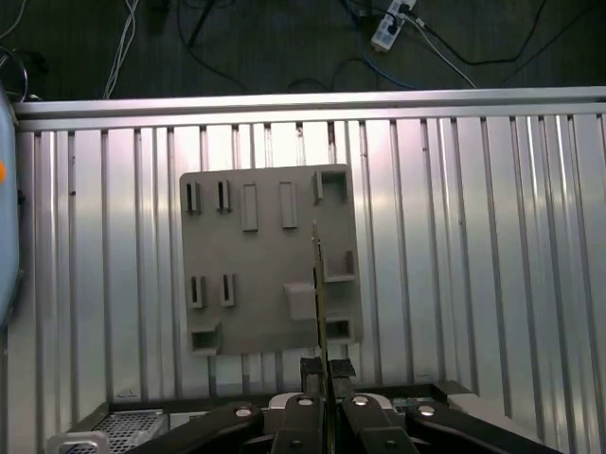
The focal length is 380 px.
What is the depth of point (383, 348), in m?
0.453
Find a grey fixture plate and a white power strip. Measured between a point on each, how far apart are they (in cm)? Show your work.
Grey fixture plate: pixel (247, 219), depth ~ 43.8 cm
White power strip: pixel (382, 42), depth ~ 136.1 cm
Gap across the image ~ 76.7 cm
Depth gap = 136.1 - 43.8 = 92.3 cm
Total distance = sqrt(gap across the image**2 + depth gap**2) = sqrt(76.7**2 + 92.3**2) = 120.0 cm
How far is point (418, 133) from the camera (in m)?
0.476
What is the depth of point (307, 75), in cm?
135.4
